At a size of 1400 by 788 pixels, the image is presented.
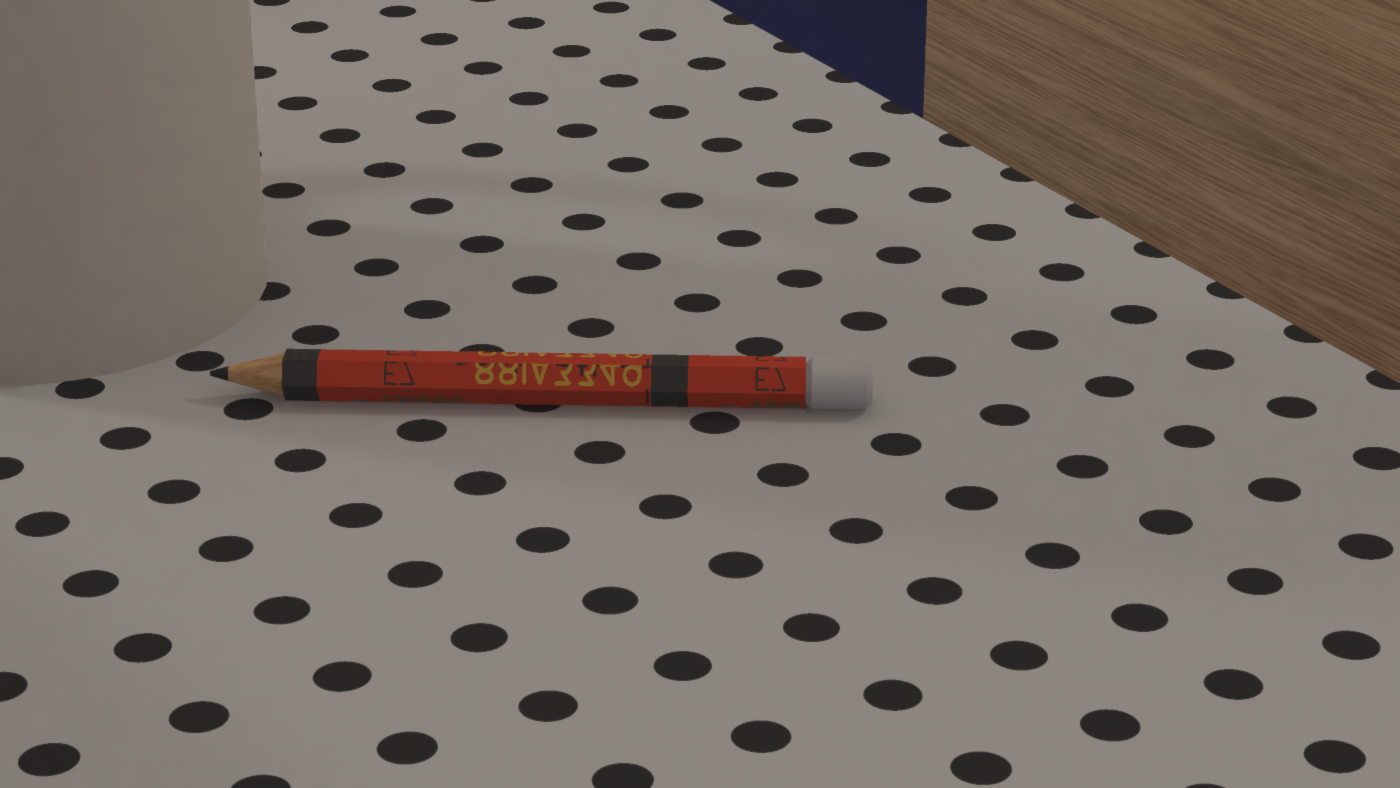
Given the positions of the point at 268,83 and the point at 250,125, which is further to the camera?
the point at 268,83

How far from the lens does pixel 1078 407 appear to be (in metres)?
0.507

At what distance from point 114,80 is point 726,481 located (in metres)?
0.120

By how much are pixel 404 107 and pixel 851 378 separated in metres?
0.167

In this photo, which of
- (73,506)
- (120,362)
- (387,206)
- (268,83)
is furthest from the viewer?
(268,83)

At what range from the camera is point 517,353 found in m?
0.507

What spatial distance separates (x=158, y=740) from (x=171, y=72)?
13.6cm

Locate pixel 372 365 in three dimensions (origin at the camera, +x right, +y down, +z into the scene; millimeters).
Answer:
(-54, -5, 504)

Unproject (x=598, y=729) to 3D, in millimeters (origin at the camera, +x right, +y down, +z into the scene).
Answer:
(-14, 46, 418)

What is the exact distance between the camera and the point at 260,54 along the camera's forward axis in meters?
0.662

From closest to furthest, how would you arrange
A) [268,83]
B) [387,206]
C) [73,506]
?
[73,506]
[387,206]
[268,83]

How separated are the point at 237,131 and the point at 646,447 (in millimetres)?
95

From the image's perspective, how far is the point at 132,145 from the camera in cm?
50.5

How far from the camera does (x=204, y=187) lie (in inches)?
20.46

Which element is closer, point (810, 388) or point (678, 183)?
point (810, 388)

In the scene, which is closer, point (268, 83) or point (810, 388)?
point (810, 388)

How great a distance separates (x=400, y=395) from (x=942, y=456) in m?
0.090

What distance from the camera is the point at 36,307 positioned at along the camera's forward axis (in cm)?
50.9

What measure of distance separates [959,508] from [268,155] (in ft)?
0.639

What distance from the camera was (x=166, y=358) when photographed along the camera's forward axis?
0.524 meters

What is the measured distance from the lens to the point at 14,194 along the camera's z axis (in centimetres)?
49.9

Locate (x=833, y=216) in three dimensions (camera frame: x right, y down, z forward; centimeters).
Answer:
(2.5, -3.4, 58.1)

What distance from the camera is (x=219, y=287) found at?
0.530 metres
